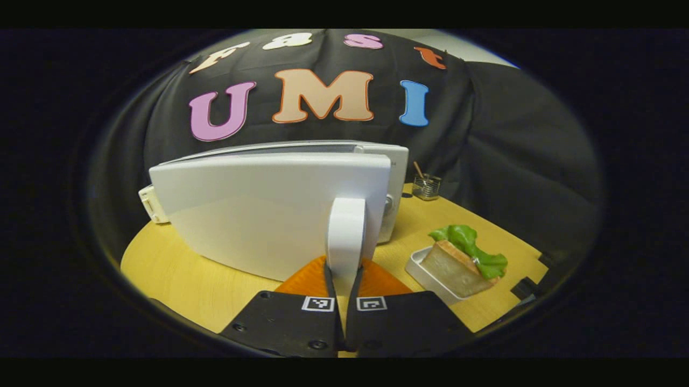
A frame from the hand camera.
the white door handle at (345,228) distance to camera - 10.6 centimetres
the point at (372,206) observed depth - 12.8 centimetres
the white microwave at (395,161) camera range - 25.1 centimetres
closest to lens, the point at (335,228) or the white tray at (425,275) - The point at (335,228)
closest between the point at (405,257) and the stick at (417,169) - The point at (405,257)
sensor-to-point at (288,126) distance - 51.9 centimetres
